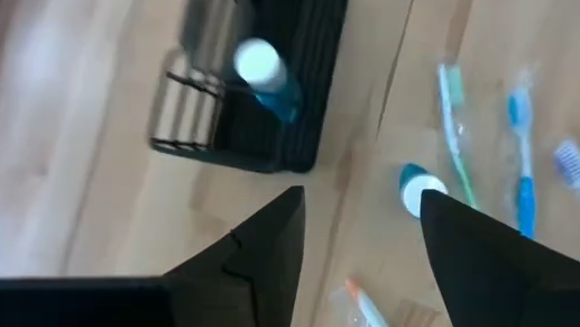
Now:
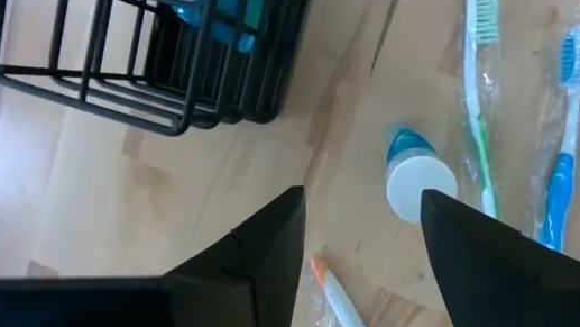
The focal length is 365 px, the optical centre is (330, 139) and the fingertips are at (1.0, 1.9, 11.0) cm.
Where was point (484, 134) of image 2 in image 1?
[464, 166]
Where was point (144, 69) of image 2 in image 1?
[212, 139]
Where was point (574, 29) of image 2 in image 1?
[515, 91]
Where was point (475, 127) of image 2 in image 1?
[457, 162]
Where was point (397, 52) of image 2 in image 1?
[395, 116]
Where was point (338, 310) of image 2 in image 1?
[370, 320]
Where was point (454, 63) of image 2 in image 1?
[437, 120]
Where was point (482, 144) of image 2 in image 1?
[464, 174]
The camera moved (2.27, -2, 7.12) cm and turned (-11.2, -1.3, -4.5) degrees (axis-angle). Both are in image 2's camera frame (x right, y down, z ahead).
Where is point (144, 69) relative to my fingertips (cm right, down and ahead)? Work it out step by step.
Match in image 1: (212, 139)
Lens distortion: small
With the camera's turn undone = (212, 139) rotated by (11.2, 1.3, 4.5) degrees = (222, 58)
Shift in x = 222 − 144 = 78 px
Pixels from centre = 222 − 330 = -108 px
Depth = (focal length × move right − pixels from centre × move ahead) / shift = (365 × 2.27 − (-108) × 7.12) / 78 = (828.55 − (-768.96)) / 78 = 1597.51 / 78 = 20.5 cm
Right of the camera ≈ -10.6 cm
Down from the camera ≈ -4.0 cm
Offset = (right, down, depth) − fingertips = (-10.6, -4.0, 20.5) − (1.0, 1.9, 11.0) = (-11.6, -5.9, 9.5) cm
Between the fingers? no
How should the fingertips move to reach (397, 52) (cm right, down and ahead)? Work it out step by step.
Match in image 1: (395, 116)
Lens distortion: small
With the camera's turn undone = (395, 116) rotated by (11.2, 1.3, 4.5) degrees = (410, 48)
Shift in x = 410 − 397 = 13 px
Pixels from centre = 410 − 330 = 80 px
Depth = (focal length × move right − pixels from centre × move ahead) / shift = (365 × 2.27 − 80 × 7.12) / 13 = (828.55 − 569.6) / 13 = 258.95 / 13 = 19.9 cm
Right of the camera = (x − centre x) × depth / focal length = (397 − 330) × 19.9 / 365 = 3.7 cm
Down from the camera = (y − centre y) × depth / focal length = (52 − 139) × 19.9 / 365 = -4.7 cm
Offset = (right, down, depth) − fingertips = (3.7, -4.7, 19.9) − (1.0, 1.9, 11.0) = (2.7, -6.6, 8.9) cm
Between the fingers? no
